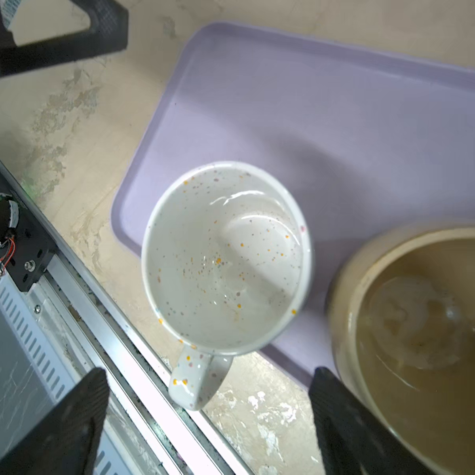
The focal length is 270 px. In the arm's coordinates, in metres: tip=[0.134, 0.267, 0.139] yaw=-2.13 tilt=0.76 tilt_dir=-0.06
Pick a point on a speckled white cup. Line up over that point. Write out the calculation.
Speckled white cup: pixel (228, 256)
Going straight down, the gripper lands at: (233, 364)
Offset right in the picture: about -0.034 m
Offset up in the picture: about 0.056 m
Picture right, in the arm's axes = (cos(yaw), sin(yaw)) = (cos(-2.13), sin(-2.13)) = (-0.531, -0.848)
Picture up, in the arm's axes = (-sin(yaw), cos(yaw)) = (0.848, -0.531)
Move = offset right * picture right + offset up * picture up = -0.034 * (-0.531, -0.848) + 0.056 * (0.848, -0.531) = (0.066, -0.001) m
New position = tip + move = (0.134, 0.267) + (0.066, -0.001) = (0.200, 0.266) m
Distance to move = sqrt(0.066^2 + (-0.001)^2) = 0.066 m
Lined up before moving (within 0.02 m)? 0.066 >= 0.02, so no
